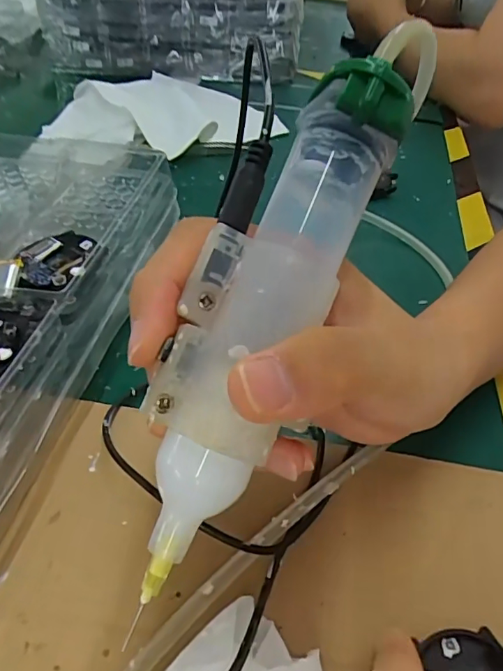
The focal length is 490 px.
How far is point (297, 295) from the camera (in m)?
0.114
